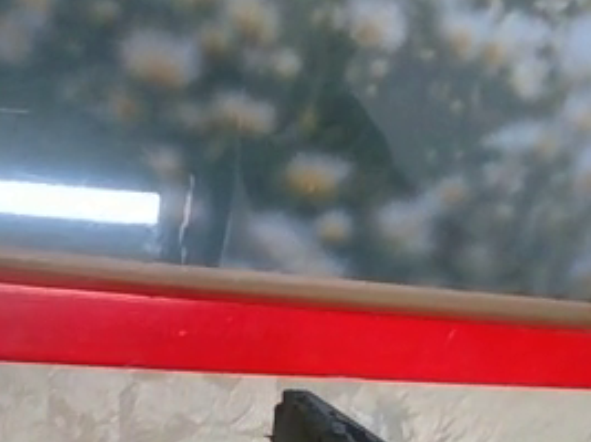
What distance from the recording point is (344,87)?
0.830 ft

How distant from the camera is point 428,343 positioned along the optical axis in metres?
0.294

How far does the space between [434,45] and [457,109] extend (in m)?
0.021

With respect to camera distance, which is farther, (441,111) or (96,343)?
(441,111)

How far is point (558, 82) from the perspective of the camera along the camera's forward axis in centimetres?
29.8

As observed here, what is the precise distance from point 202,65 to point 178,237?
0.144 feet

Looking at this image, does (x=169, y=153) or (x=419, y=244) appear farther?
(x=419, y=244)

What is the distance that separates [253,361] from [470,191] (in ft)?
0.269

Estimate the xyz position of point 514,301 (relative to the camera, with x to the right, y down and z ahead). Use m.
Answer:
(0.066, 0.025, 0.317)

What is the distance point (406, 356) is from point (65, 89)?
0.133 meters

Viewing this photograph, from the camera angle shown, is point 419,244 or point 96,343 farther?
point 419,244

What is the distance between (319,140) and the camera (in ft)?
0.834

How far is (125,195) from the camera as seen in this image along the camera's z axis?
9.05 inches

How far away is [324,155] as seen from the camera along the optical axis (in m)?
0.256

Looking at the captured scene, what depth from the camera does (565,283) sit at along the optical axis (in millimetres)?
330

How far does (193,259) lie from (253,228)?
1.8 centimetres

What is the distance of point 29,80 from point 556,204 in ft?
0.574

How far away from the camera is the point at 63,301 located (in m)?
0.219

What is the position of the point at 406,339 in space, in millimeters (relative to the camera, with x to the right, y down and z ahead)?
(30, 34, 289)

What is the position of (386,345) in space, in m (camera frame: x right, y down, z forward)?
(0.025, 0.036, 0.284)

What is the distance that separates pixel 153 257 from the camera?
0.789ft
